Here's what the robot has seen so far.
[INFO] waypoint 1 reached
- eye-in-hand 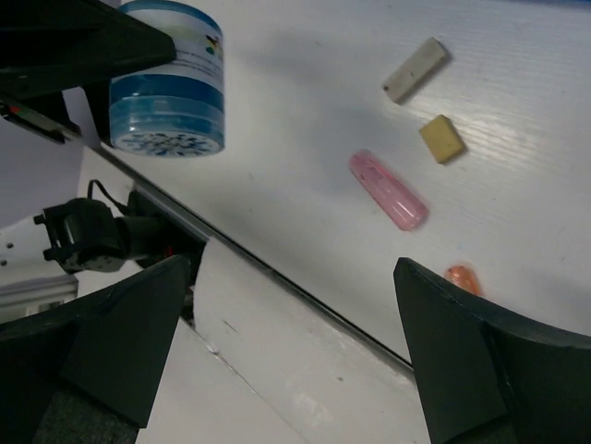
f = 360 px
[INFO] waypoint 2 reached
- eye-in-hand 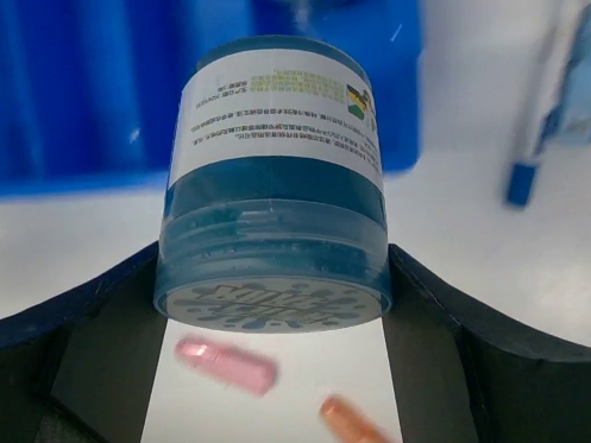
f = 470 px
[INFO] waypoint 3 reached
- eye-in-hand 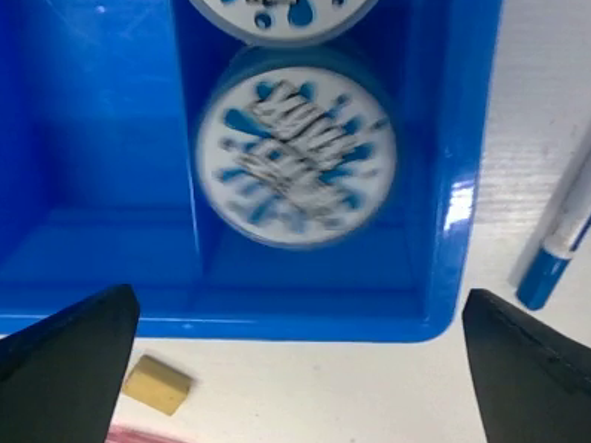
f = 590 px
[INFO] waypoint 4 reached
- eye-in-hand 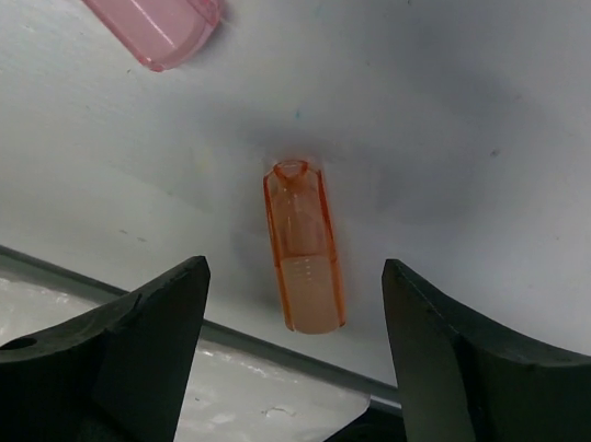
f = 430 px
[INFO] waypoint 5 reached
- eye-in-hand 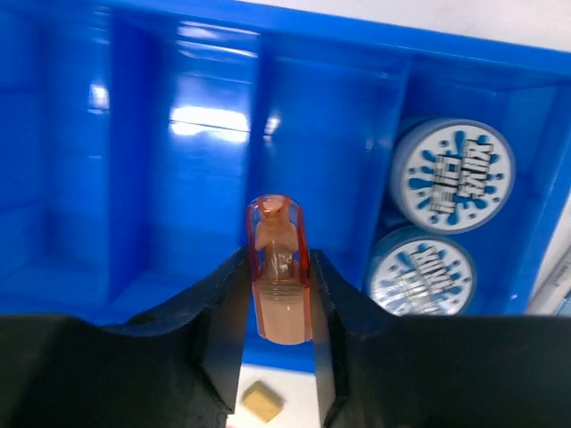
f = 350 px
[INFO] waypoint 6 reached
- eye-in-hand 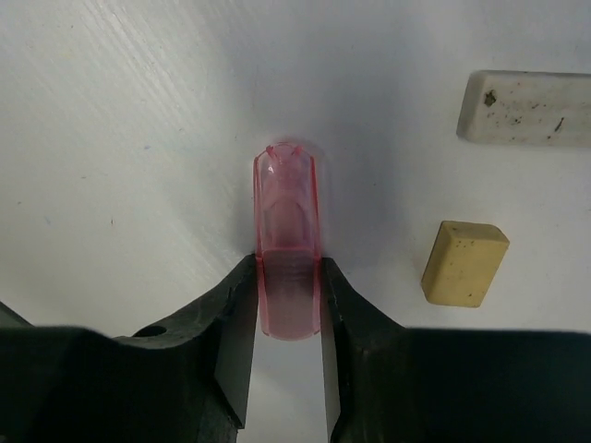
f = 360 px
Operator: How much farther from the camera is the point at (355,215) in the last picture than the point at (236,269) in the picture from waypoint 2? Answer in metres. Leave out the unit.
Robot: 0.036
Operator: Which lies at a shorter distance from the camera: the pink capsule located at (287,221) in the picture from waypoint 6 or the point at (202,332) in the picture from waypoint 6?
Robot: point at (202,332) in the picture from waypoint 6
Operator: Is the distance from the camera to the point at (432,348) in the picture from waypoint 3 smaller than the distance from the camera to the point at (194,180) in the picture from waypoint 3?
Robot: No.
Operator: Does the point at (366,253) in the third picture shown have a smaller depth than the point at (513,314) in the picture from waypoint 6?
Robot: No.
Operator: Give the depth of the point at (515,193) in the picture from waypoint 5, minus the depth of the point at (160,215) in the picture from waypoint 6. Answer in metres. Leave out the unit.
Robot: 0.065
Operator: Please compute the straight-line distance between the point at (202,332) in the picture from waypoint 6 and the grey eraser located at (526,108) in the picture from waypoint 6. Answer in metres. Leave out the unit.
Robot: 0.108
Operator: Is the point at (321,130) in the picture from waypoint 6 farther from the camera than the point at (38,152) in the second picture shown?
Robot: No.
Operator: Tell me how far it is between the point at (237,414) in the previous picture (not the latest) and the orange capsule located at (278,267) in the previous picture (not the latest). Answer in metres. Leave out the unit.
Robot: 0.258
